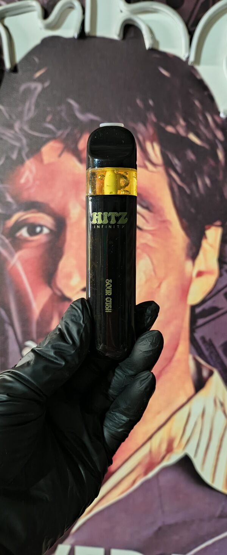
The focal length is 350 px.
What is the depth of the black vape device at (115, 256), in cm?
16.1
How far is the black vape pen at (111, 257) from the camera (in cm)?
16.1
